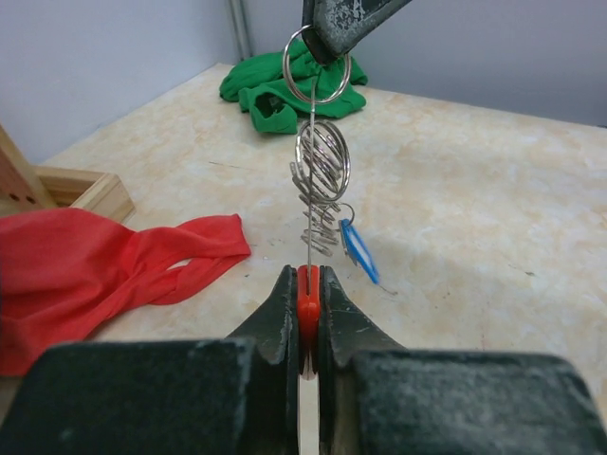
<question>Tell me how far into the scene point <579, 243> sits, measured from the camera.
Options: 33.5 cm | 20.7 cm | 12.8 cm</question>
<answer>33.5 cm</answer>
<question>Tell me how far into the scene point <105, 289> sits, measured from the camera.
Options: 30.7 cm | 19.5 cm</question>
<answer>30.7 cm</answer>
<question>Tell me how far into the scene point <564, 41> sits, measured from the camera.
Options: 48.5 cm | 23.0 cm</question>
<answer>48.5 cm</answer>
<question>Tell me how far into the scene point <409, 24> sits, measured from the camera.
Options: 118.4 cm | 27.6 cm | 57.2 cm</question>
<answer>57.2 cm</answer>
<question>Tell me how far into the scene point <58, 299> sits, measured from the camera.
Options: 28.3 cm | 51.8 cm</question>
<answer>28.3 cm</answer>
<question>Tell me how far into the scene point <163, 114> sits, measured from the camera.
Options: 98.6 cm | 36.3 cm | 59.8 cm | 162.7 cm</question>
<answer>59.8 cm</answer>
